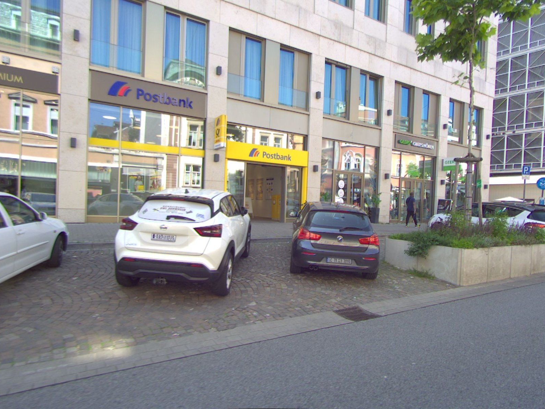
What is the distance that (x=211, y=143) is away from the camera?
1322cm

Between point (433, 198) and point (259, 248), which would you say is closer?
point (259, 248)

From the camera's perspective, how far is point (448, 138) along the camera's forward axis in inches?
852

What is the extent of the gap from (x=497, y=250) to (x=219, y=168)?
9.57m

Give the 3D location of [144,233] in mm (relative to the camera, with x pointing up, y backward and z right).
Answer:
(-407, -4790, -1827)

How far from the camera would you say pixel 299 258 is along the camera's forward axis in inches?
245

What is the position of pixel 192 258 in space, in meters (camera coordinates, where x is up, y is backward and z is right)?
(-0.73, -4.70, -1.13)

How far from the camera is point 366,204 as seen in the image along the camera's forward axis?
17983 millimetres

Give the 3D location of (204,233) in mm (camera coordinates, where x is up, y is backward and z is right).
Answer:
(-411, -4939, -1000)

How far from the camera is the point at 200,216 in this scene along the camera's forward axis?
5036 millimetres

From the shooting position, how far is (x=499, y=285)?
6844 mm

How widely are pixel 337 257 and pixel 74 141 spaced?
30.7 ft

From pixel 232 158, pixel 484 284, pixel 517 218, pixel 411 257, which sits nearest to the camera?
pixel 484 284

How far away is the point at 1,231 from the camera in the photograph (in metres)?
4.56

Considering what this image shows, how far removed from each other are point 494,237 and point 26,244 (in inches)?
359

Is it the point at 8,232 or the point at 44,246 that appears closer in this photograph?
the point at 8,232

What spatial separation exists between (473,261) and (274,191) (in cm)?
1227

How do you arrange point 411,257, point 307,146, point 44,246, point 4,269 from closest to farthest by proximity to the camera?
point 4,269 < point 44,246 < point 411,257 < point 307,146

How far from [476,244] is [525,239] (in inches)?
81.4

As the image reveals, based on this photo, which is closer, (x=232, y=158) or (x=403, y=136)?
(x=232, y=158)

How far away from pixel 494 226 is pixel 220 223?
6.59 metres

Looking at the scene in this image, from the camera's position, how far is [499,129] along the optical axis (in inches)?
1503

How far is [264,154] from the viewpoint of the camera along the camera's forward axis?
1452 centimetres
